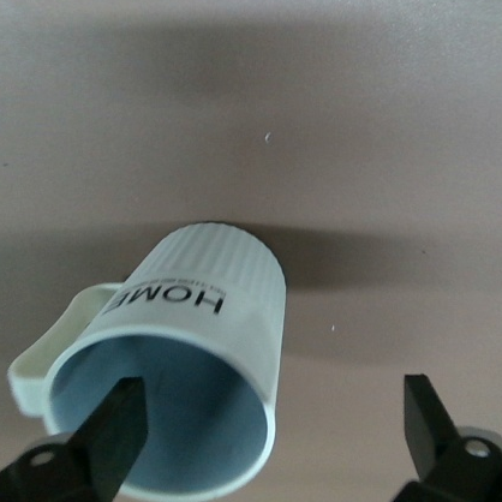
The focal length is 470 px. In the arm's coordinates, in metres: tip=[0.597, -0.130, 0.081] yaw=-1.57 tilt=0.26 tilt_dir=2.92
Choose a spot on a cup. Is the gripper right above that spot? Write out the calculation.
Cup: at (192, 324)
Going straight down, the gripper lands at: (276, 381)
Gap right in the picture ≈ -0.028 m
Gap up in the picture ≈ 0.023 m
Picture right, in the arm's axes = (cos(yaw), sin(yaw)) = (cos(-1.57), sin(-1.57)) = (0.001, -1.000)
Picture up, in the arm's axes = (-sin(yaw), cos(yaw)) = (1.000, 0.001)
Move = gap right × picture right + gap up × picture up = -0.028 × (0.001, -1.000) + 0.023 × (1.000, 0.001) = (0.023, 0.028) m
Target = tip + move = (0.597, -0.130) + (0.023, 0.028) = (0.620, -0.102) m
Length of the move = √(0.023² + 0.028²) = 0.036 m
Lined up (within 0.02 m)? 0.036 ≥ 0.02, so no
